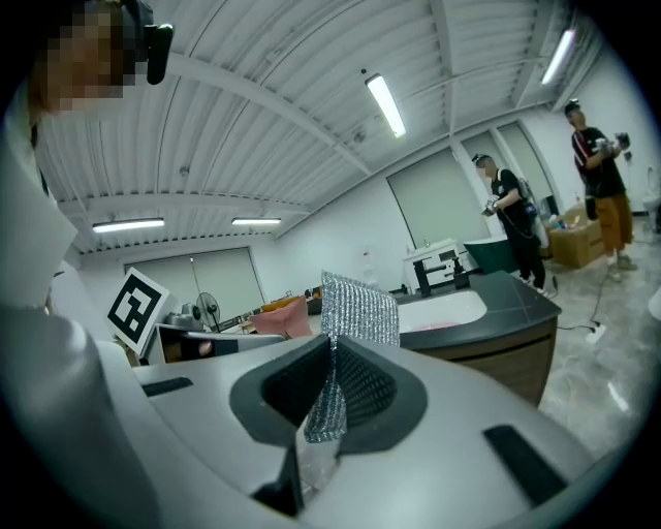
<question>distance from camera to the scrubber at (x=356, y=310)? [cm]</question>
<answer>12 centimeters</answer>
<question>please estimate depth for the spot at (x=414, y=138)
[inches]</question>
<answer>92 inches</answer>
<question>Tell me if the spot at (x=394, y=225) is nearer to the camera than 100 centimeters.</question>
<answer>No</answer>
